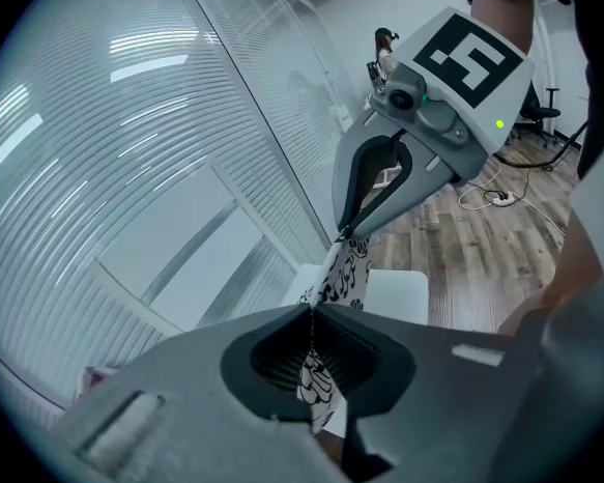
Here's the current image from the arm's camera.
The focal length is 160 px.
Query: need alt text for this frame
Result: Two handheld grippers work beside a wall of horizontal blinds in a room with a wood-look floor.
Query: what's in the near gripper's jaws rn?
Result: black-and-white patterned fabric
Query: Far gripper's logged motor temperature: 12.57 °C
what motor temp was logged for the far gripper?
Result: 12.57 °C
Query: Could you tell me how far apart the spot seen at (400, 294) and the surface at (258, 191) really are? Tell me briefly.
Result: Roughly 54.7 centimeters.
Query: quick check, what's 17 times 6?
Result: 102
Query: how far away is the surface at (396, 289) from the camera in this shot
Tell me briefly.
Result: About 33.9 centimeters from the camera.
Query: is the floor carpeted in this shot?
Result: no, wood-look planks
